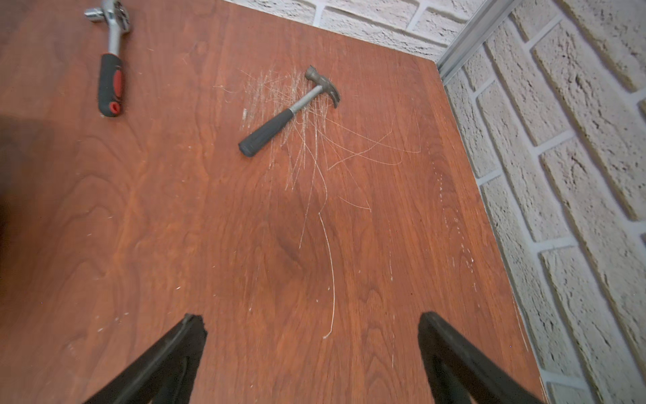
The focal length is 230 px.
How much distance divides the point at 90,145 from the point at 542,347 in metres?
0.560

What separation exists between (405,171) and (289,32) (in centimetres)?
27.4

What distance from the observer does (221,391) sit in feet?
0.563

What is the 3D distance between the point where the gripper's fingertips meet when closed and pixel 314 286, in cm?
12.9

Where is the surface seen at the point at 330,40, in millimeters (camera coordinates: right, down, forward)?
(27, -254, 387)

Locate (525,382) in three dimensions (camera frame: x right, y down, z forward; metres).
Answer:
(0.228, 0.185, 0.245)

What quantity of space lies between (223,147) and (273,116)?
74 mm

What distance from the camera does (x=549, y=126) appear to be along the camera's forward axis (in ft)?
1.013

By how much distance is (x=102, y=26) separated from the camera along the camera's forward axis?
26.6cm

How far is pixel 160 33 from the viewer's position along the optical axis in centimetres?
28.7

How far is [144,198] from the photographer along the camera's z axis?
0.209m

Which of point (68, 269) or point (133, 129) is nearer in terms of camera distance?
point (68, 269)

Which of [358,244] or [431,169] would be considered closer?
[358,244]

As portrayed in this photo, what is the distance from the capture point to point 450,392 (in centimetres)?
7.0

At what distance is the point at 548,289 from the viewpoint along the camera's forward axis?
0.294 metres

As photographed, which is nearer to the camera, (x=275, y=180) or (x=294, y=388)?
(x=294, y=388)

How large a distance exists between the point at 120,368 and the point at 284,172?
0.202m

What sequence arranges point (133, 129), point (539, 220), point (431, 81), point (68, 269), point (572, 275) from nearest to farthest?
point (68, 269), point (133, 129), point (572, 275), point (539, 220), point (431, 81)

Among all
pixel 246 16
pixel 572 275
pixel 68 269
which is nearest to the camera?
pixel 68 269

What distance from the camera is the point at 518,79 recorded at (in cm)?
35.1

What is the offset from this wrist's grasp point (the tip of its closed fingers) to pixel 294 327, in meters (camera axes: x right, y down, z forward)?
(-0.019, 0.056, 0.107)

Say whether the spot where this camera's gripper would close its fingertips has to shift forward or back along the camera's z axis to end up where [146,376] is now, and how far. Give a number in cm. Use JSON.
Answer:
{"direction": "back", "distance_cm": 3.7}

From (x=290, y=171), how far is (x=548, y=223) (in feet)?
1.136

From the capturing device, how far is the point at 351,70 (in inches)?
14.54

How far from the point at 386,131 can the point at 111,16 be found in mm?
360

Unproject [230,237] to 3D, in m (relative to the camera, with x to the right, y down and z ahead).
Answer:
(-0.081, 0.034, 0.217)

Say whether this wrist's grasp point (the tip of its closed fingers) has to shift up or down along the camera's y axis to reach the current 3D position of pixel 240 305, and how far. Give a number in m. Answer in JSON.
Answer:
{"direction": "down", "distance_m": 0.035}
